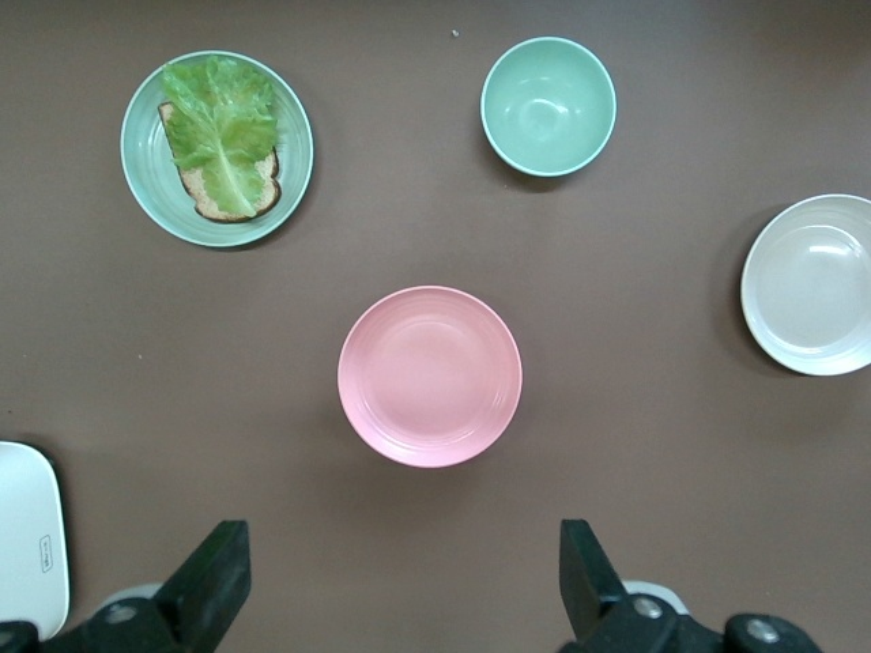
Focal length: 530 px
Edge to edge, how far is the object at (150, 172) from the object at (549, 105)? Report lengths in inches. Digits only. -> 7.0
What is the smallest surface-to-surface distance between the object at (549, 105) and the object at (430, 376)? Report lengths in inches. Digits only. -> 5.6
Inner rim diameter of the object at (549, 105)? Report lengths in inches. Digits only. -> 5.0
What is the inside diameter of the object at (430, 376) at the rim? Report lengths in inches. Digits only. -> 7.1
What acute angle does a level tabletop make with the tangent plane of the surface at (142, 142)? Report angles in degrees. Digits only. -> 21
